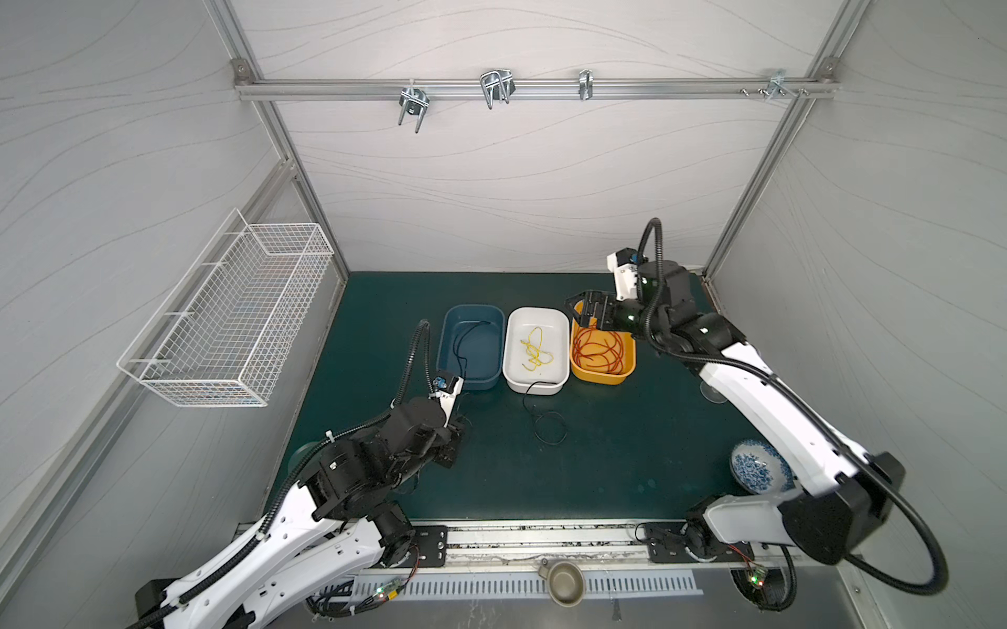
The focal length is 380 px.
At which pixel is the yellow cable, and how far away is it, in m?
(533, 345), 1.023 m
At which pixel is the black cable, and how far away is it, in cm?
(482, 321), 110.0 cm
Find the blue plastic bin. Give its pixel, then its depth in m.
(483, 326), 1.098 m
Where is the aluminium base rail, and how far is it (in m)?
(621, 545), 0.761 m
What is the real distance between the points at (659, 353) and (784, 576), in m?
0.55
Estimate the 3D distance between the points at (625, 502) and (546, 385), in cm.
29.5
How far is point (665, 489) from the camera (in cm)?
82.1
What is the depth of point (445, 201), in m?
1.07
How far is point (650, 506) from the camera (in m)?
0.80
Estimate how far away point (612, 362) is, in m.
1.02
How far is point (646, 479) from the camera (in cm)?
83.7
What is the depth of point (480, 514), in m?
0.79
